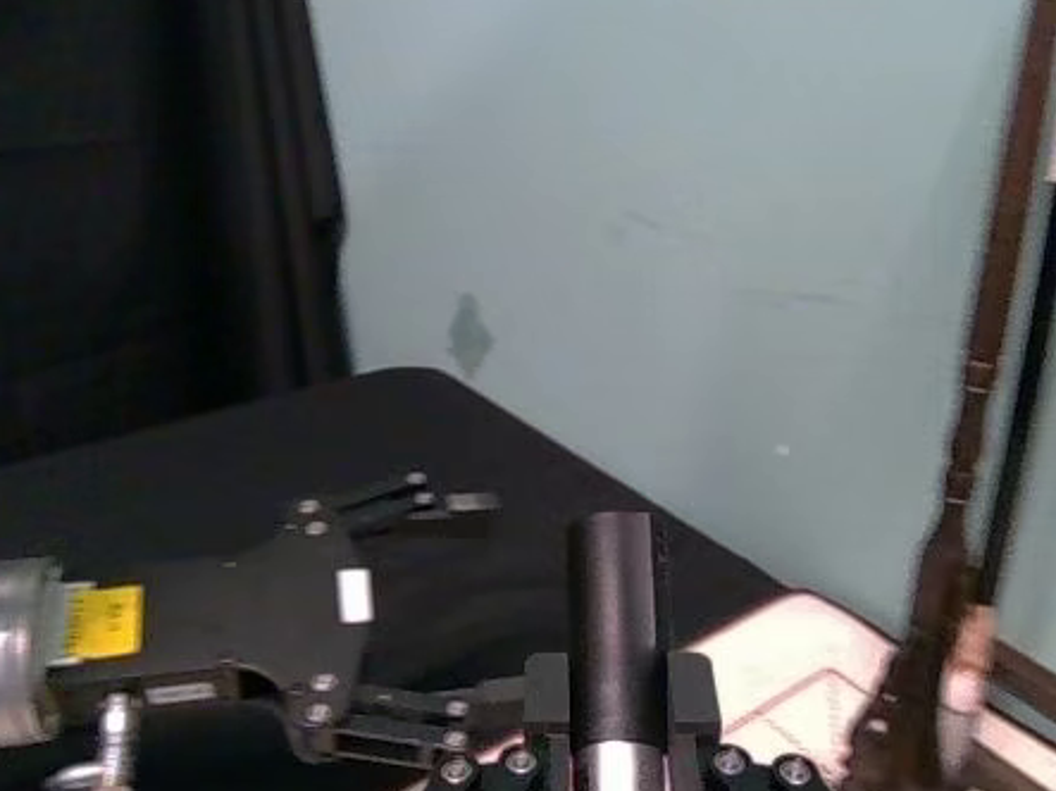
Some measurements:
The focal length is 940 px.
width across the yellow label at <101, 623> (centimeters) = 2
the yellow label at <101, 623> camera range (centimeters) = 28
